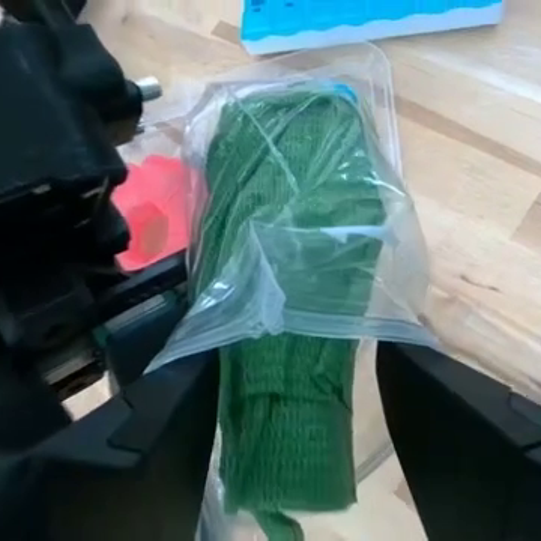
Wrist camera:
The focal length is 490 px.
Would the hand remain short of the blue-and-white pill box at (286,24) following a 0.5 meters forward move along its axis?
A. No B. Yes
A
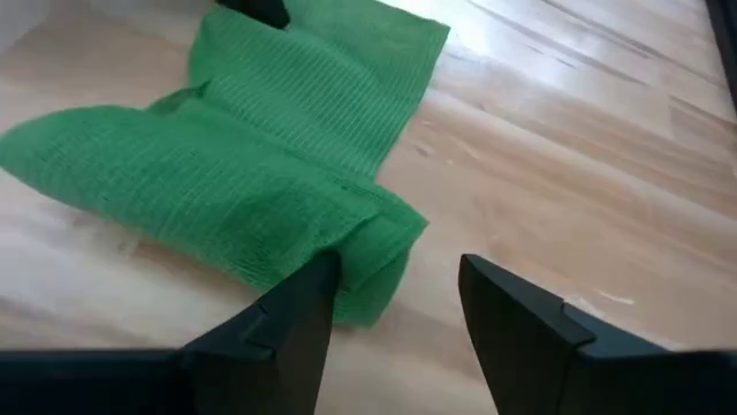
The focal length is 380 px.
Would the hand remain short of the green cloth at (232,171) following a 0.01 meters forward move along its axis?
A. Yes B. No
A
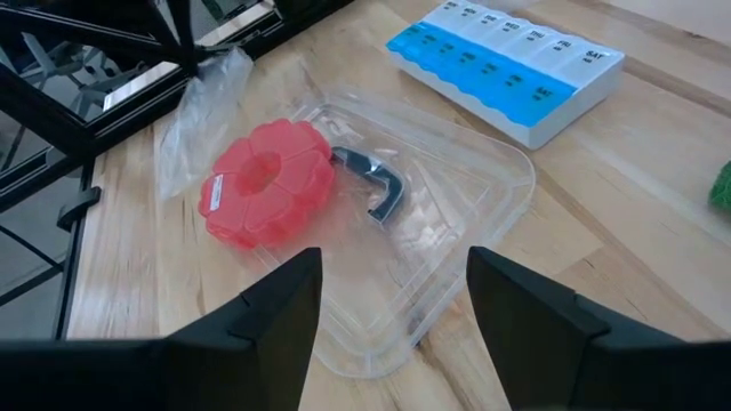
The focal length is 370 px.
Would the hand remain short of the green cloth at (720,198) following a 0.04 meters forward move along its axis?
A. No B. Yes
B
